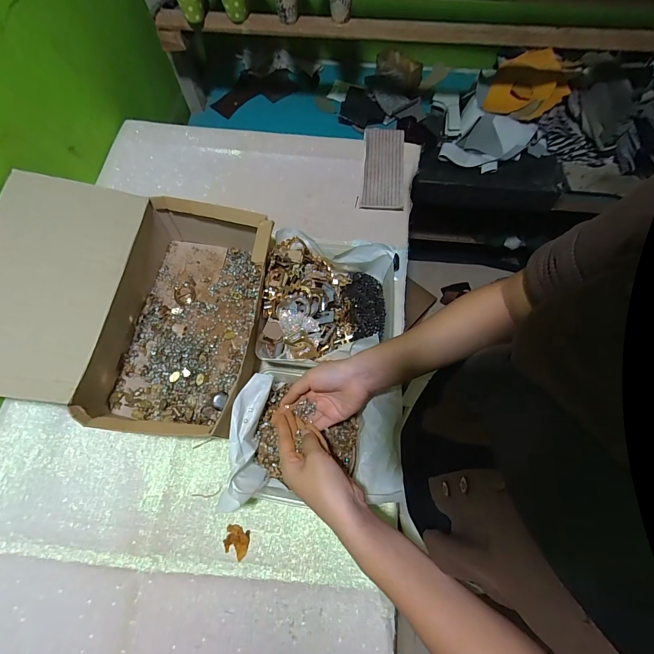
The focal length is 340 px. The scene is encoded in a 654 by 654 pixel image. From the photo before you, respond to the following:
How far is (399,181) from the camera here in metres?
0.652

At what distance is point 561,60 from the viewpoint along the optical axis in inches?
31.59

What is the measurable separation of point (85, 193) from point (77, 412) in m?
0.315

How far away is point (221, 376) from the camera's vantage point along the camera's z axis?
1.747ft

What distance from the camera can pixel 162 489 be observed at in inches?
19.01

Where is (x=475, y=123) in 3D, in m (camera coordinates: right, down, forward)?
(0.341, -0.470, 0.791)

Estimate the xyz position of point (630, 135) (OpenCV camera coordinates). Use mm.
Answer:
(661, -417, 749)

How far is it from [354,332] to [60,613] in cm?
52.1

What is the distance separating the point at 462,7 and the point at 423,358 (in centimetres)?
80.8

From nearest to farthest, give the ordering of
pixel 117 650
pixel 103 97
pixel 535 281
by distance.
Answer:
pixel 535 281
pixel 117 650
pixel 103 97

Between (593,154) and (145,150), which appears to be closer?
(145,150)

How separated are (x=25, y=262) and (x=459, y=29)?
0.815 metres

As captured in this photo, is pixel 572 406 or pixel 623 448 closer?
pixel 623 448

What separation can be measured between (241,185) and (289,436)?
52.9 centimetres

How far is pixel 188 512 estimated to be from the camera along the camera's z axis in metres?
0.473

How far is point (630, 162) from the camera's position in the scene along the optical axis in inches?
30.41

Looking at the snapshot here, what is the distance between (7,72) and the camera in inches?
18.97

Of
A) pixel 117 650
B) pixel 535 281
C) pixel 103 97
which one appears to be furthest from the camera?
pixel 103 97

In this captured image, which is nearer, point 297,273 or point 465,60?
point 297,273

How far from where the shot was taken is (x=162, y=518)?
0.470 meters

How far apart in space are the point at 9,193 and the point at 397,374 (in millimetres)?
585

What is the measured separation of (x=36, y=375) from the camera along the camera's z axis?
425mm

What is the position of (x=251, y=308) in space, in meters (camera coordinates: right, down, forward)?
(-0.125, -0.031, 0.573)
